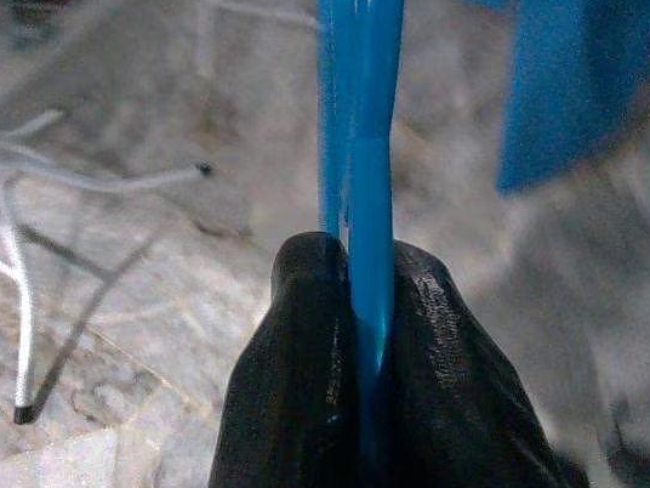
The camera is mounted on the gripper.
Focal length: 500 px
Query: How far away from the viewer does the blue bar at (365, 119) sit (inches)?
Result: ~2.9 inches
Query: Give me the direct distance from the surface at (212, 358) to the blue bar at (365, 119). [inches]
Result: ~33.4 inches
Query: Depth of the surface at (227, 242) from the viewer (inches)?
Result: ~38.5 inches
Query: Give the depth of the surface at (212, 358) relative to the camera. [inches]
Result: ~34.1 inches
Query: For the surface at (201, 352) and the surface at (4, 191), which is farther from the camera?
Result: the surface at (201, 352)
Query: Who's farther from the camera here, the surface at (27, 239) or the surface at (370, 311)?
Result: the surface at (27, 239)
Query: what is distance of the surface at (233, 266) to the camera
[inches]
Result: ~37.5 inches
